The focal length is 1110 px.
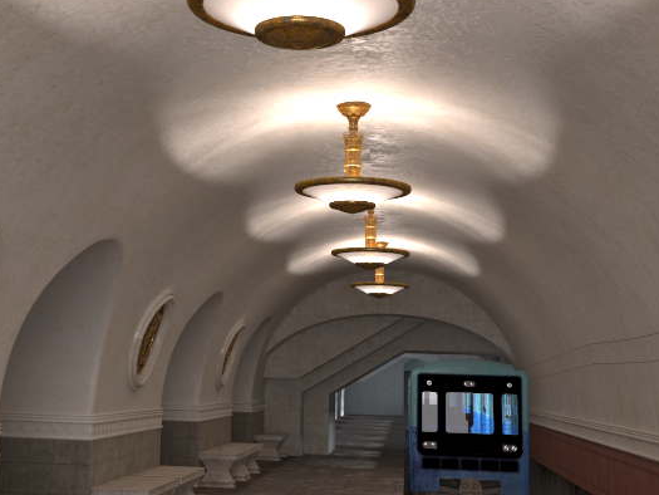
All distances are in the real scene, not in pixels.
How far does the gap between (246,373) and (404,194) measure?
14.2 m

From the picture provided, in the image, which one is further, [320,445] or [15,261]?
[320,445]

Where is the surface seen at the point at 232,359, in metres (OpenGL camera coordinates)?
(-1.69, -1.95, -19.55)

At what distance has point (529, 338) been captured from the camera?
64.8 feet

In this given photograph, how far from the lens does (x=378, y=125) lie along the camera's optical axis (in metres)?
10.4

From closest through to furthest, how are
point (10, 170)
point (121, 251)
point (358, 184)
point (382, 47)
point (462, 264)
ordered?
point (10, 170) < point (382, 47) < point (358, 184) < point (121, 251) < point (462, 264)

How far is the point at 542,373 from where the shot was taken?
1960 centimetres

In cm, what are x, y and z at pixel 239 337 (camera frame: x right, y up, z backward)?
(-158, -155, -1944)

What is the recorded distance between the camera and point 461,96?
8881 millimetres

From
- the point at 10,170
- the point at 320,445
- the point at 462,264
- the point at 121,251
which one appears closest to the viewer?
the point at 10,170

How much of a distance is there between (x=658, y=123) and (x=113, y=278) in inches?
232

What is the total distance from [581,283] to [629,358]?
1072 millimetres

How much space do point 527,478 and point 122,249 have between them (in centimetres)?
1251

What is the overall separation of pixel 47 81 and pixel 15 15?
0.95m

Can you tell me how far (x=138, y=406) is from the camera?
13400mm

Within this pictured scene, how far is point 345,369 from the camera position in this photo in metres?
26.2

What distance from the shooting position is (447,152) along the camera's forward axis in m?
11.1

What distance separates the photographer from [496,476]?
827 inches

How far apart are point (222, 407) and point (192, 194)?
29.9 ft

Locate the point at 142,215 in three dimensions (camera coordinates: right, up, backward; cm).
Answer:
(-175, 30, -1032)

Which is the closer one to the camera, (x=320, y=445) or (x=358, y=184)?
(x=358, y=184)

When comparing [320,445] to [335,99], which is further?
[320,445]

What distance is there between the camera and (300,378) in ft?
83.5
